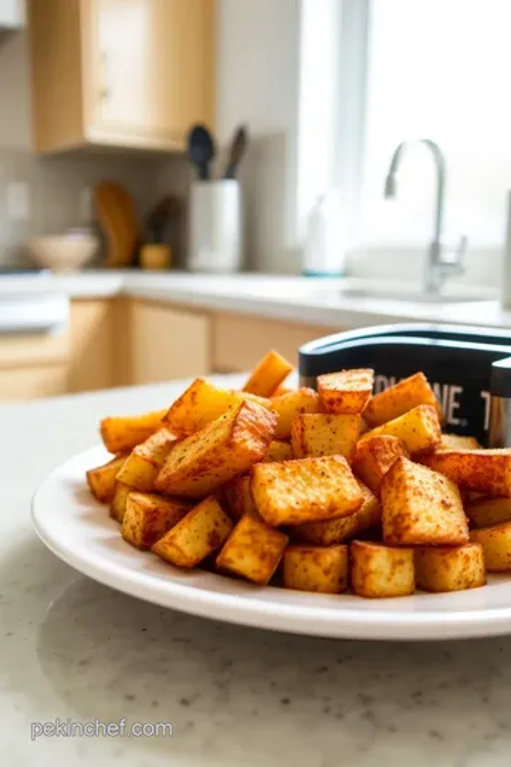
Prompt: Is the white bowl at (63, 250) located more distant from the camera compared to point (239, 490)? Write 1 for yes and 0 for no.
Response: 1

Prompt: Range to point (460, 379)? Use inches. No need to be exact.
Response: Looks like 50 inches.

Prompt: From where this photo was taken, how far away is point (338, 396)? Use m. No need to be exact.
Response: Looks like 1.15 meters.

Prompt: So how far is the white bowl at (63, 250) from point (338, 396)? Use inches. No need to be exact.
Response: It comes to 73 inches.

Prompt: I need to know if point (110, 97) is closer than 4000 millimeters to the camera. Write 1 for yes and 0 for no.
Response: 1

